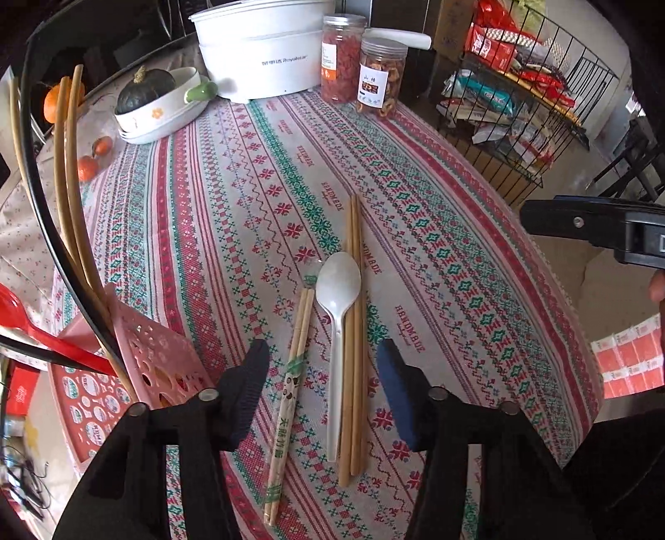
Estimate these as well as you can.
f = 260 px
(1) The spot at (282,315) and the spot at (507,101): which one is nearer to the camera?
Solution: The spot at (282,315)
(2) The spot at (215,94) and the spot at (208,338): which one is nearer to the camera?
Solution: The spot at (208,338)
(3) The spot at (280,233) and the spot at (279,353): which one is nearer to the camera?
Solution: The spot at (279,353)
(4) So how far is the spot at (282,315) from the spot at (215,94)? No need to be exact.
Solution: 326 mm
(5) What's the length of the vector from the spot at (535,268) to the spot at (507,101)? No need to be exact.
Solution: 397 mm
